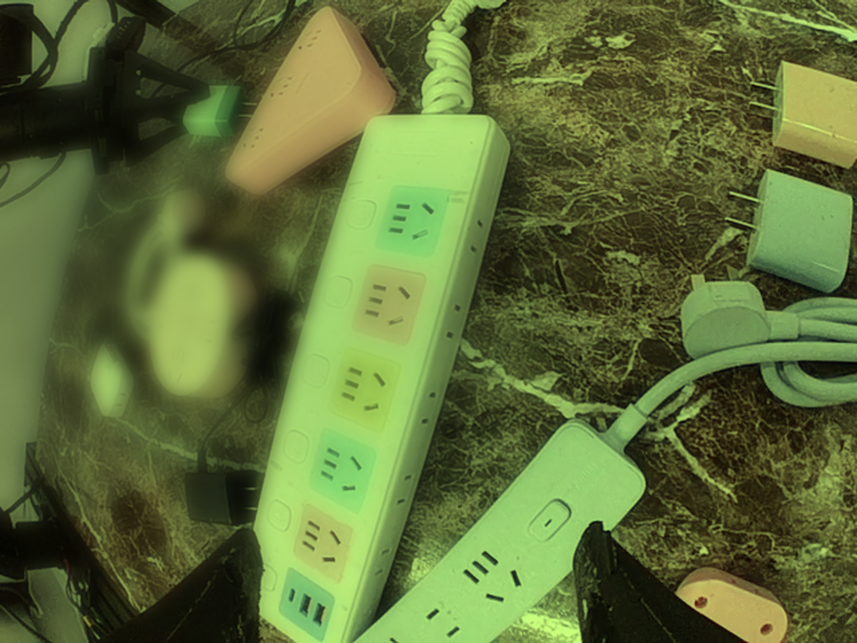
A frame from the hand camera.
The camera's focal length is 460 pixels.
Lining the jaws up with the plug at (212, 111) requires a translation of 16.9 cm to the left and 10.3 cm up.
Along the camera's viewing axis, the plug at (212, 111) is 32.4 cm out.
